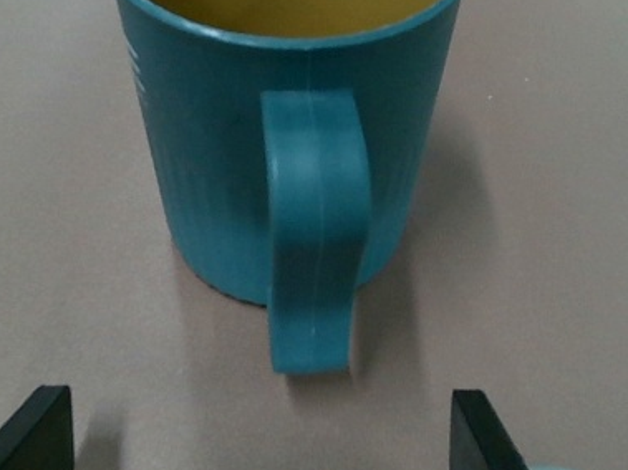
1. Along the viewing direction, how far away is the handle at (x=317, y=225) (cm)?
Maybe 11.5 cm.
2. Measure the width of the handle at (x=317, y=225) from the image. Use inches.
0.7 in or so.
